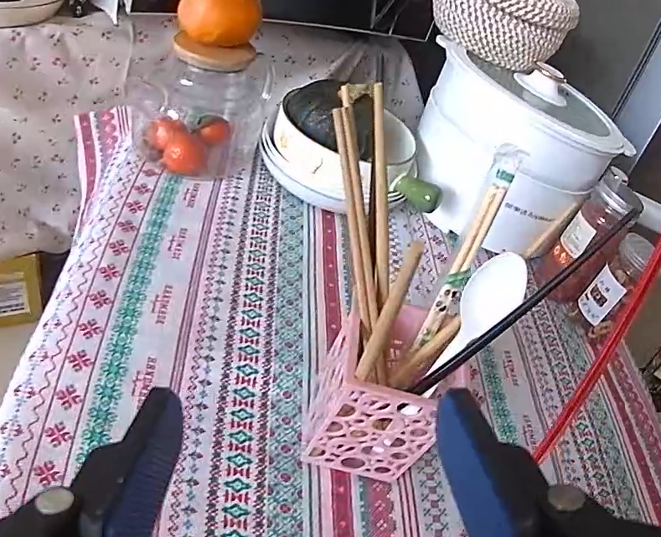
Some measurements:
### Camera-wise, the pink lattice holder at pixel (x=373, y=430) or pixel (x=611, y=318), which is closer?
The pink lattice holder at pixel (x=373, y=430)

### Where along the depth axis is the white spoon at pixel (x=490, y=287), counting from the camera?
~29.4 cm

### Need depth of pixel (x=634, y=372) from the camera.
~50.7 cm

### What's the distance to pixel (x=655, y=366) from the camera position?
~62.7 cm

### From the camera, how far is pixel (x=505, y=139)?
~47.6 cm

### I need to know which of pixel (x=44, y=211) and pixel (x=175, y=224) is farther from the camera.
Pixel (x=44, y=211)

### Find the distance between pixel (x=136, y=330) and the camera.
~34.9 cm

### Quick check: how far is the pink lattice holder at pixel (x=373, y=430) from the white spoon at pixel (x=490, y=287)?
~10.8 cm

